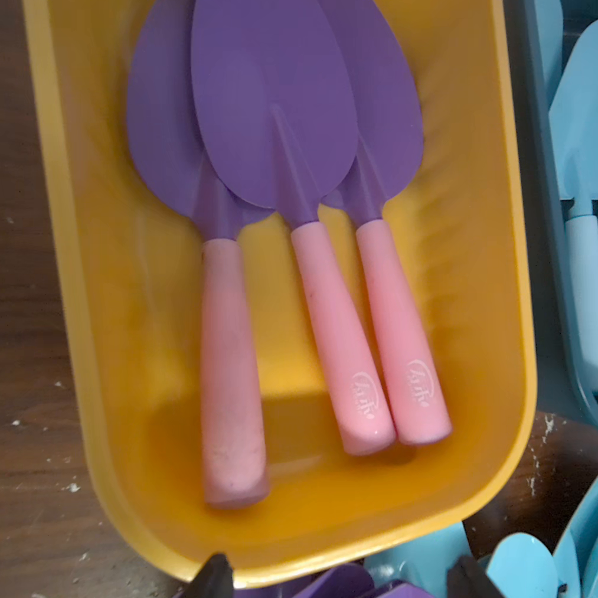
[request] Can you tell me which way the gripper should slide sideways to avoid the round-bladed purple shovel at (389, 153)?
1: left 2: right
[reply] 1
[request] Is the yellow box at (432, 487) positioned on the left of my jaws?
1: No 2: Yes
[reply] 1
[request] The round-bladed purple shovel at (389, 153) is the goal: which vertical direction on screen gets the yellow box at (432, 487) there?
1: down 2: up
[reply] 2
